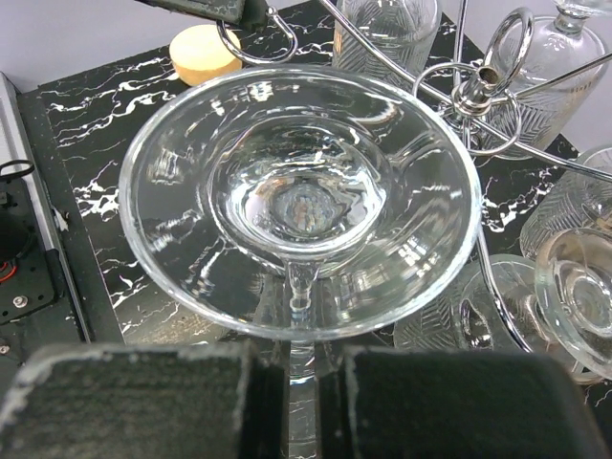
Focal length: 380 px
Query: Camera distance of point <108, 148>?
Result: 0.542 m or so.
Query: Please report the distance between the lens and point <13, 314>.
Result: It's 0.433 m away.
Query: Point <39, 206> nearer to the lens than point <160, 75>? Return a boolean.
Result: True
